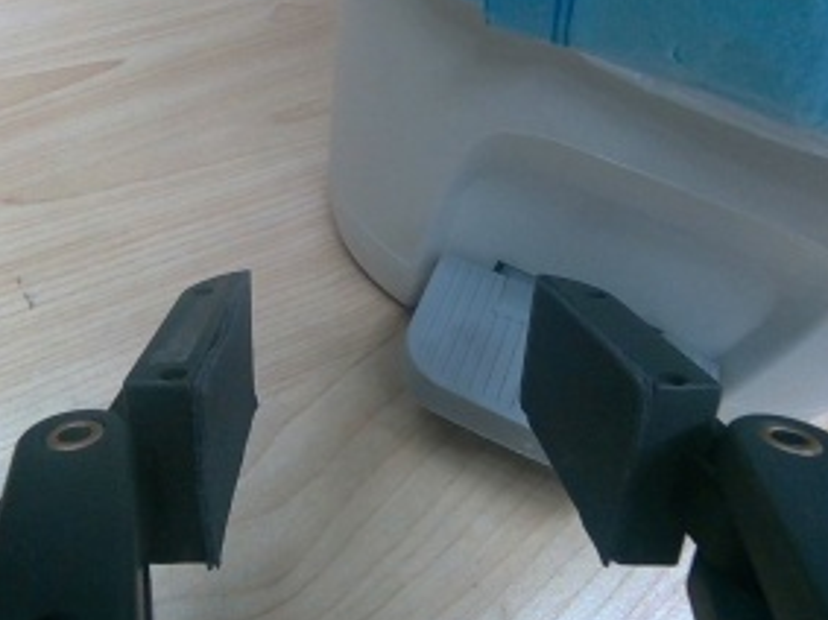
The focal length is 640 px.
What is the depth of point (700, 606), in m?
0.07
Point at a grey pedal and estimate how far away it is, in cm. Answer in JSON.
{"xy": [472, 349], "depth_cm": 14.1}
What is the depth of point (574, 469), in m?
0.09
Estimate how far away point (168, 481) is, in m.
0.07
